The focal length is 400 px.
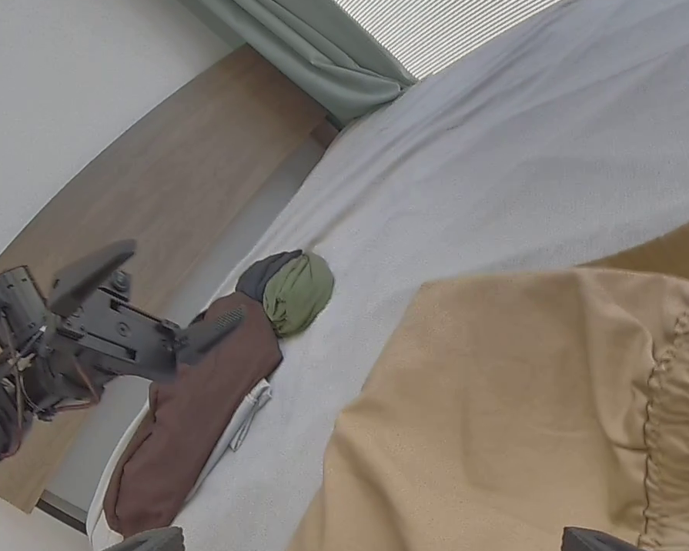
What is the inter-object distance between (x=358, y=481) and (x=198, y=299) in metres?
0.908

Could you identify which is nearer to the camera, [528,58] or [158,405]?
[158,405]

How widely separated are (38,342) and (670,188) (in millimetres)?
467

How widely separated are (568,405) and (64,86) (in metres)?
1.340

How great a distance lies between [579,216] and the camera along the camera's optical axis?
0.873 ft

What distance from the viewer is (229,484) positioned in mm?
365

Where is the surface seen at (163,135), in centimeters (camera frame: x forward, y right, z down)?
(107.2, -51.1, -40.3)

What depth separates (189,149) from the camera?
1104mm

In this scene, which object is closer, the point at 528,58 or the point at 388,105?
the point at 528,58

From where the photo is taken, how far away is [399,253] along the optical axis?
44.0 centimetres

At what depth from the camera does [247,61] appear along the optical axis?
50.61 inches

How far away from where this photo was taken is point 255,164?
47.61 inches

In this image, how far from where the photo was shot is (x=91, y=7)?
1036 mm

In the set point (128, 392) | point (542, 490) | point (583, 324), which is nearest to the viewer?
point (542, 490)

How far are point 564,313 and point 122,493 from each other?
0.594 metres

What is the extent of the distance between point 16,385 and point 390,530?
1.010ft

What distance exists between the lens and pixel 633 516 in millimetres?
112

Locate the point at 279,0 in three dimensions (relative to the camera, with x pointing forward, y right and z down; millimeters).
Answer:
(1114, -206, -848)

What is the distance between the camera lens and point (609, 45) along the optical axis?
0.440 meters

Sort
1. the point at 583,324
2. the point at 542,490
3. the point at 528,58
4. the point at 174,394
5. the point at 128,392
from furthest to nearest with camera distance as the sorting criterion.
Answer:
the point at 128,392
the point at 528,58
the point at 174,394
the point at 583,324
the point at 542,490

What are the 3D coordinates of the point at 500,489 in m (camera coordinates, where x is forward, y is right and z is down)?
(0.160, 0.072, 0.098)

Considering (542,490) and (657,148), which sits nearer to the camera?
(542,490)

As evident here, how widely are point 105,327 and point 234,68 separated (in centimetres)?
124.4
